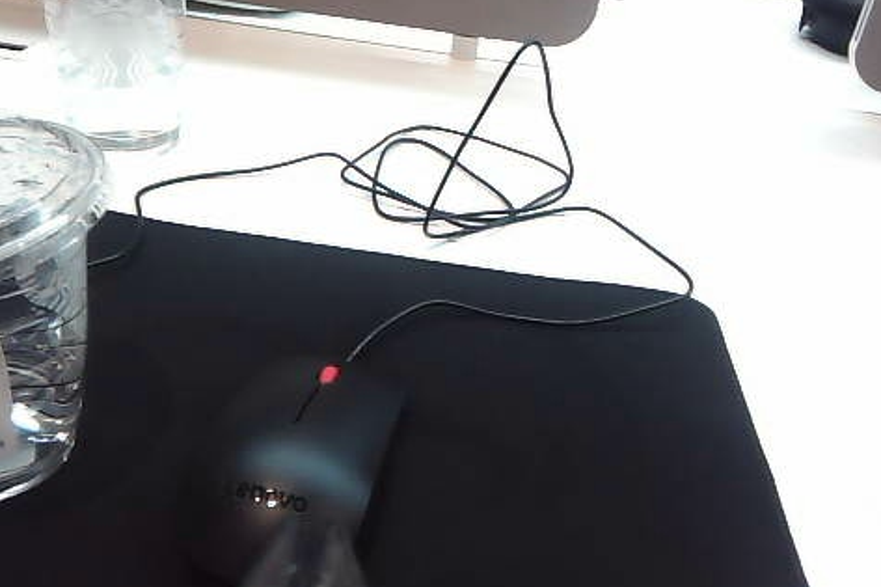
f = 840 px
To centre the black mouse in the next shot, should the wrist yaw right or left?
left

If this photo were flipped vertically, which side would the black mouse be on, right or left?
left

